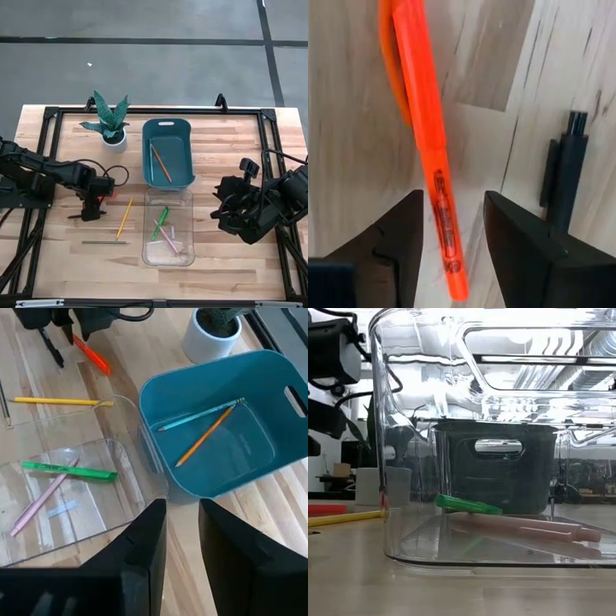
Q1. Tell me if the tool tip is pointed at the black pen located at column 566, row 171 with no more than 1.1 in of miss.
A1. no

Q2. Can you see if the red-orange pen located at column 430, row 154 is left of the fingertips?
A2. yes

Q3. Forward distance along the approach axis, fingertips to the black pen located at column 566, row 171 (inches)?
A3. Close to 0.3 in.

